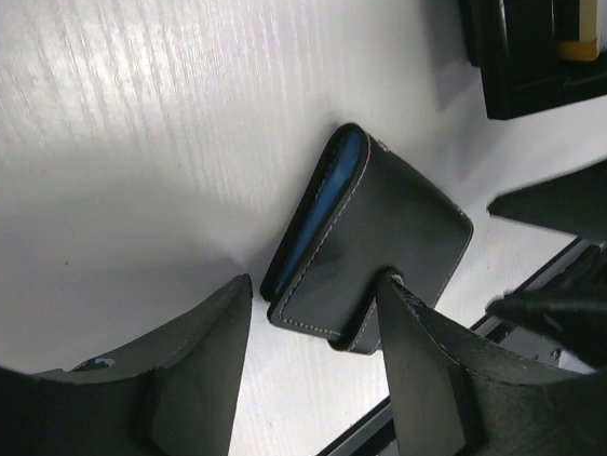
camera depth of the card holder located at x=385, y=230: 16.6 centimetres
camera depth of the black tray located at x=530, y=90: 16.0 centimetres
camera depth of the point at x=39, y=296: 10.9 centimetres
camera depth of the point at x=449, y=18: 17.3 centimetres
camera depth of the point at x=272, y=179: 14.3 centimetres
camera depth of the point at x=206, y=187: 12.9 centimetres
